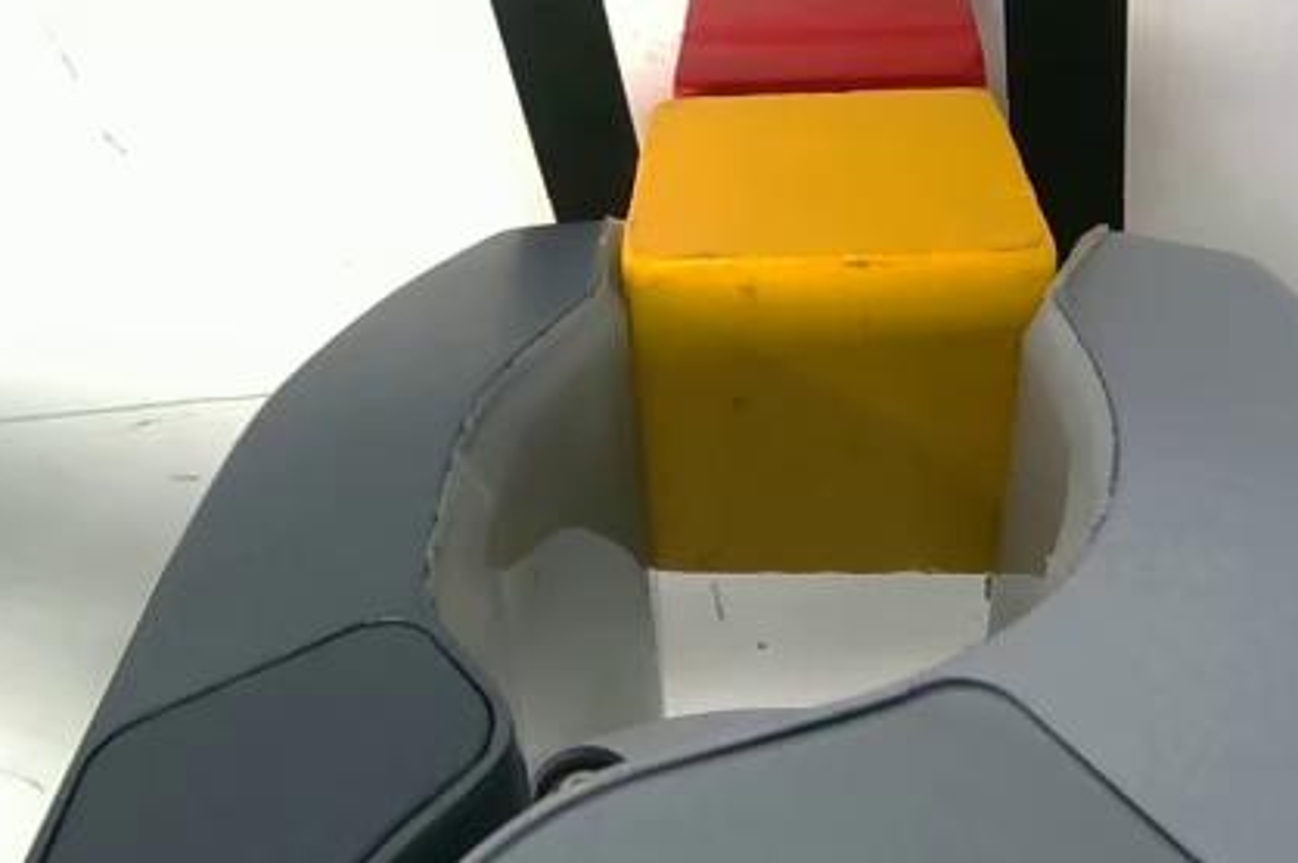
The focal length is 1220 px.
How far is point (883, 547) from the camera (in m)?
0.119
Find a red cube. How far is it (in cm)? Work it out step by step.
Position in the image: (827, 26)
Edges: (685, 32), (977, 22)
Apparent span = sqrt((977 - 685)**2 + (32 - 22)**2) = 292 px
Actual span ~ 3.9 cm
Distance = focal length * actual span / apparent span = 1220 * 3.9 / 292 = 16.3 cm
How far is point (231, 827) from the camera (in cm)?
6.5
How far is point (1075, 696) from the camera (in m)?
0.062
